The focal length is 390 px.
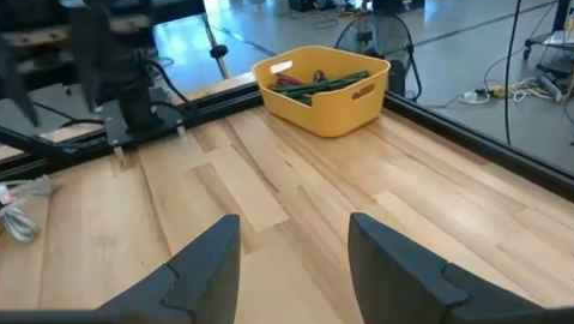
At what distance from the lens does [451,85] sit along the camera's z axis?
2.617 m

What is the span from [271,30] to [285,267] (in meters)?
4.304

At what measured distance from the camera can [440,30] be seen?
11.749 ft

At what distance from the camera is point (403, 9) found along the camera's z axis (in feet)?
13.663

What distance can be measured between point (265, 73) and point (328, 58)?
115 mm

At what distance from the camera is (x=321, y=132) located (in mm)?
575

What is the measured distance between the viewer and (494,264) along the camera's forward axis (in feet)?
1.167

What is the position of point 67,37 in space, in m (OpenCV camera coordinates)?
(-0.174, -0.099, 0.297)

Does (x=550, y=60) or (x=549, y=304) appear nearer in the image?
(x=549, y=304)

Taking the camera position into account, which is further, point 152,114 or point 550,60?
point 550,60

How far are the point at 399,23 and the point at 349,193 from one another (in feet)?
7.254

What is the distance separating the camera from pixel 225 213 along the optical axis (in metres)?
0.460

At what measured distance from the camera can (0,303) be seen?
37.6 centimetres

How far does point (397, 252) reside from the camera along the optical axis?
0.271 ft

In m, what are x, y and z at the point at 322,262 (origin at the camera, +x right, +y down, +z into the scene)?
(0.034, 0.096, 0.378)

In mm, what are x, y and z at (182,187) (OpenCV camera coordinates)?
(-140, 35, 515)

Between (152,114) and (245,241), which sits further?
(152,114)

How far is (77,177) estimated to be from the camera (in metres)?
0.571

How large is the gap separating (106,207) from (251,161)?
0.204m

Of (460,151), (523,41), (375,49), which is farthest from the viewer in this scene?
(523,41)

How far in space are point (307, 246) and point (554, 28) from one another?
3.299 m

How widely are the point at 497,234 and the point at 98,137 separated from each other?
1.980 feet

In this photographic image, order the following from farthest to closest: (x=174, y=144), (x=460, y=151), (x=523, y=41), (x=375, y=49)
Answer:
(x=523, y=41) → (x=375, y=49) → (x=174, y=144) → (x=460, y=151)
